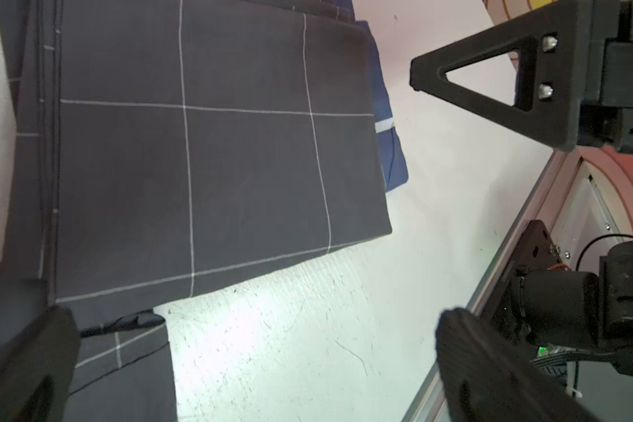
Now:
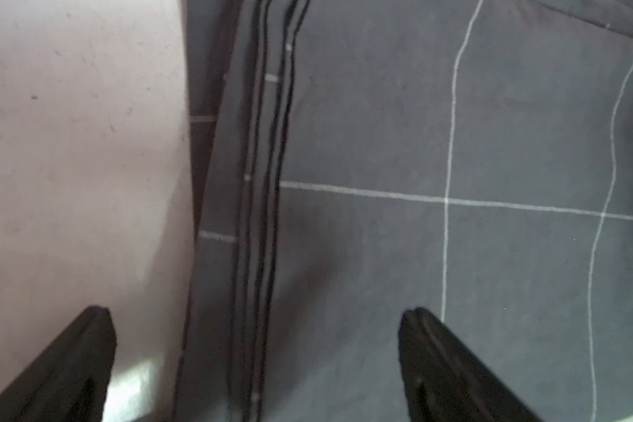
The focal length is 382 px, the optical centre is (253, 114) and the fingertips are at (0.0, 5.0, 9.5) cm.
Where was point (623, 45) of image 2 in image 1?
[294, 16]
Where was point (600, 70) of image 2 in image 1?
[283, 30]
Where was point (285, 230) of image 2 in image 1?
[66, 125]
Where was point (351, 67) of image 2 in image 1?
[101, 38]
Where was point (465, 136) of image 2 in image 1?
[192, 71]
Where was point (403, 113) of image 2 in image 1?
[143, 60]
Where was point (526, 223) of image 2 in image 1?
[252, 119]
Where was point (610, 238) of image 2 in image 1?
[321, 127]
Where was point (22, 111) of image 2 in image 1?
out of view
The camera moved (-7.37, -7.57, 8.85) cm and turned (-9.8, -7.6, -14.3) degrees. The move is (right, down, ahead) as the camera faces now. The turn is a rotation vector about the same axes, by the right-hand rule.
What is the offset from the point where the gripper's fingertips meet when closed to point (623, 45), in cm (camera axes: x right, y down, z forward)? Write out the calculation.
Match in image 1: (294, 16)
Lens distortion: small
Without the rotation = (294, 16) rotated by (9.8, 7.6, 14.3) degrees = (384, -40)
Parallax in x = 384 - 623 = -239 px
Pixels from centre = 384 - 253 = 131 px
Depth = (focal length * move right - pixels from centre * move ahead) / parallax = (382 * (-7.37) - 131 * 8.85) / (-239) = (-2815.34 - 1159.35) / (-239) = -3974.69 / (-239) = 16.6 cm
Right of the camera ≈ 16.2 cm
Down from the camera ≈ -2.8 cm
Offset = (right, down, depth) - fingertips = (16.2, -2.8, 16.6) - (0.0, 5.0, 9.5) = (16.2, -7.8, 7.1) cm
Would the fingertips close on that exact spot? no
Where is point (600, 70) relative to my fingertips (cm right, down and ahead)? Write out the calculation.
Match in image 1: (283, 30)
Lens distortion: small
Without the rotation = (283, 30) rotated by (9.8, 7.6, 14.3) degrees = (368, -27)
Parallax in x = 368 - 600 = -232 px
Pixels from centre = 368 - 253 = 115 px
Depth = (focal length * move right - pixels from centre * move ahead) / parallax = (382 * (-7.37) - 115 * 8.85) / (-232) = (-2815.34 - 1017.75) / (-232) = -3833.09 / (-232) = 16.5 cm
Right of the camera ≈ 15.1 cm
Down from the camera ≈ -1.8 cm
Offset = (right, down, depth) - fingertips = (15.1, -1.8, 16.5) - (0.0, 5.0, 9.5) = (15.1, -6.8, 7.0) cm
Would the fingertips close on that exact spot? no
